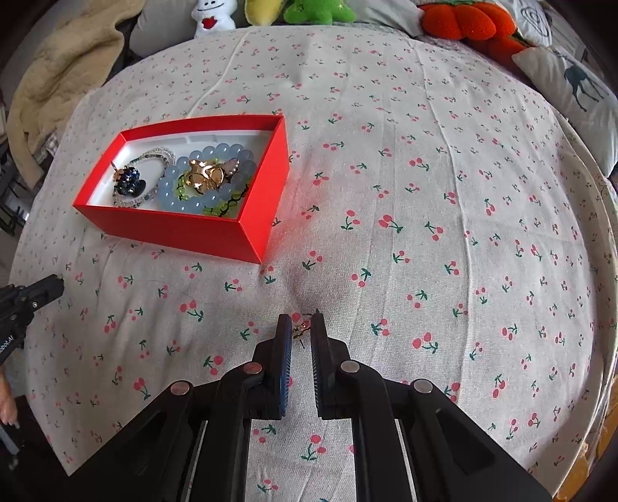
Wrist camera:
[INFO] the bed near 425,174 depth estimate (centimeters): 17.8
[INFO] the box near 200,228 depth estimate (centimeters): 12.6
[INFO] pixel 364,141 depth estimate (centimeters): 19.4
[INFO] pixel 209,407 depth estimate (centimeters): 6.1
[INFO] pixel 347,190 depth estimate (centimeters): 17.7
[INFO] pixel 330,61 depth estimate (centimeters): 24.3
